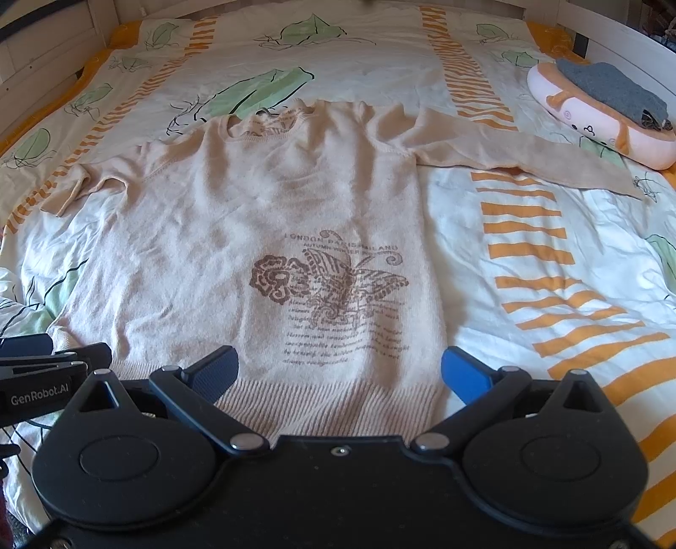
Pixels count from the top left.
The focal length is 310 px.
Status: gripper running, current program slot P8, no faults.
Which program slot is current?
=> Slot P8
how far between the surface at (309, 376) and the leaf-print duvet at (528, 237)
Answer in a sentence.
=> The Euclidean distance from the surface at (309, 376) to the leaf-print duvet at (528, 237) measures 241 millimetres.
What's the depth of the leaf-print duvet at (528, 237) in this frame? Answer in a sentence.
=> The photo places the leaf-print duvet at (528, 237) at a depth of 270 millimetres.
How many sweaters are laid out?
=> There is one sweater laid out.
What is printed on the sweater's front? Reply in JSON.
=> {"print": "brown butterfly and flower with lines of text"}
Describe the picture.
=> A garment is spread out flat on a bed, with black gripper jaws in the foreground and a plush cushion with a folded grey cloth on it at the upper right.
